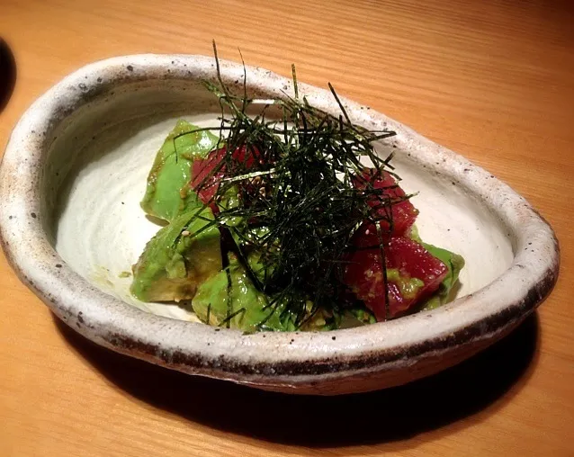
How far apart, point to point, are the food in bowl located at x=284, y=223 and the avocado chunk located at x=175, y=172?
[A] 1.8 inches
[B] 1.1 inches
=> [A]
Depth to the spot at x=95, y=391, please.
[A] 10.2 inches
[B] 16.0 inches
[C] 6.6 inches
[D] 4.2 inches
=> [A]
Could you estimate how far the food in bowl located at x=284, y=223 is from the camera?
[A] 9.9 inches
[B] 5.8 inches
=> [A]
From where this photo was taken, how far away is the avocado chunk located at x=175, y=172?
[A] 3.2 inches
[B] 6.0 inches
[C] 1.8 inches
[D] 11.0 inches
=> [D]
Tell me the distance from the camera to the spot at x=498, y=354.
[A] 19.5 inches
[B] 10.7 inches
=> [B]
How far does the spot at x=498, y=354 sit from the spot at x=446, y=181?
[A] 3.2 inches
[B] 4.6 inches
[C] 1.6 inches
[D] 2.2 inches
=> [D]
The spot at x=446, y=181 is how far from the camera?
[A] 11.1 inches
[B] 7.8 inches
=> [A]
